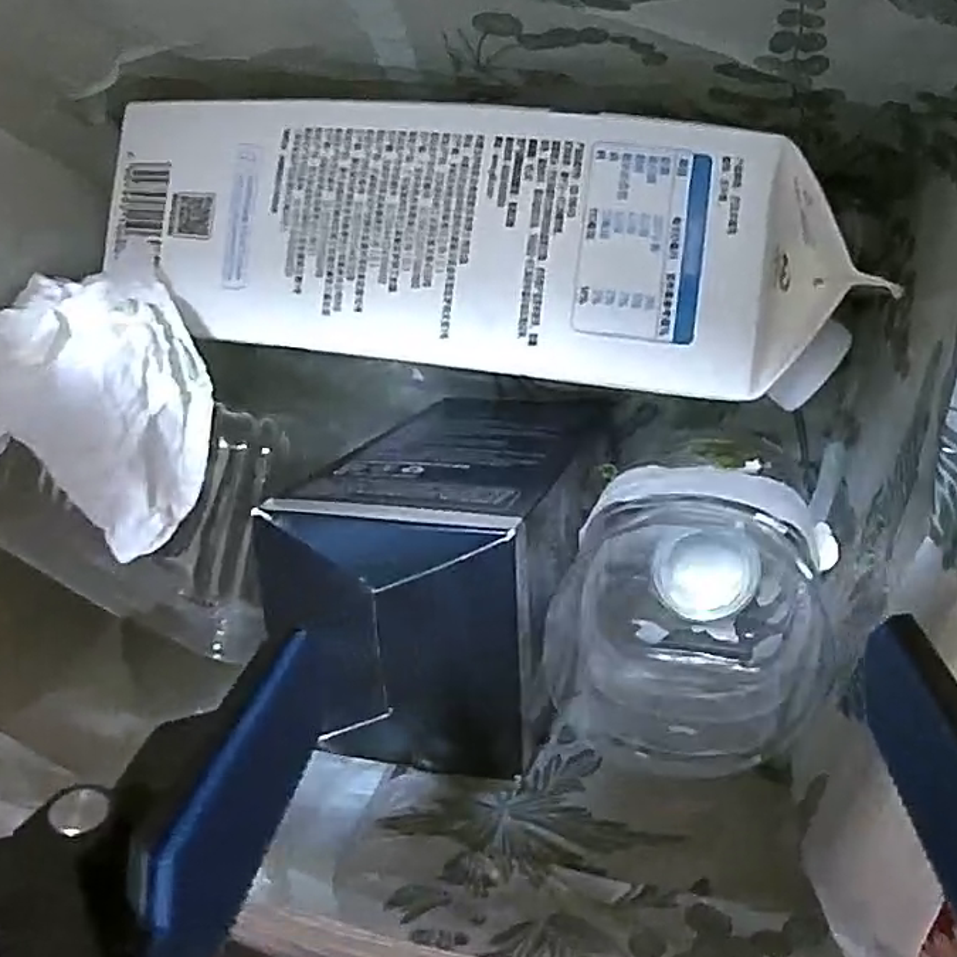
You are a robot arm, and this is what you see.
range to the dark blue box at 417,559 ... 17.3 cm
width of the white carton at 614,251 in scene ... 6.9 cm
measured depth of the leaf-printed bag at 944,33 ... 15.4 cm
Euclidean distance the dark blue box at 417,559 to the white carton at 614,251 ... 9.2 cm
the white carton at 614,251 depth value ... 21.8 cm
